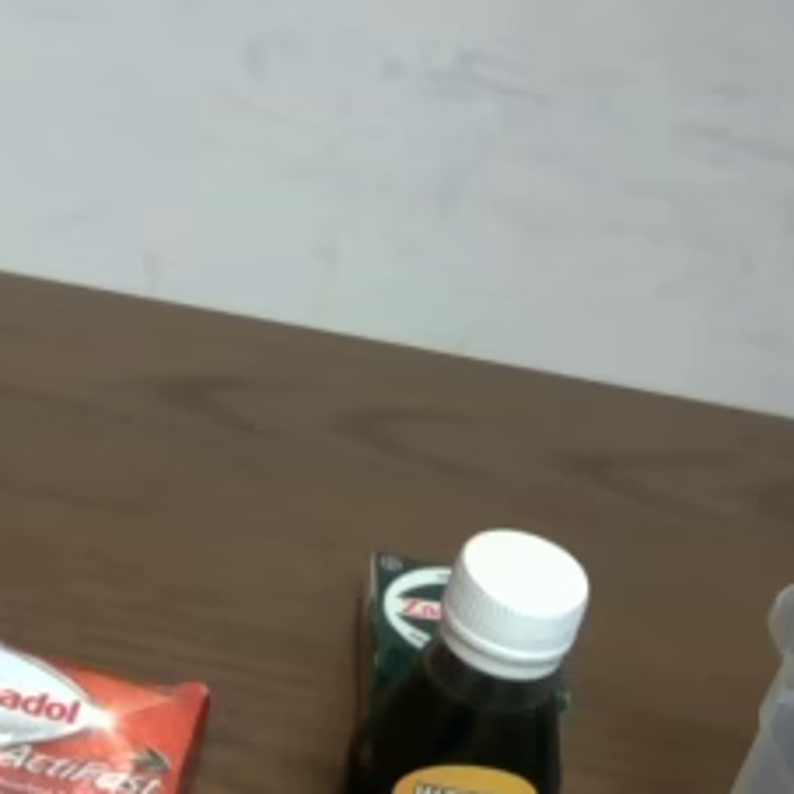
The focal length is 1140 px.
Identify the smaller object in real life: the dark bottle or the white cap at x=515, y=592. the white cap
Relative to the photo, should the white cap at x=515, y=592 be pushed down or up so it arrives at the dark bottle? down
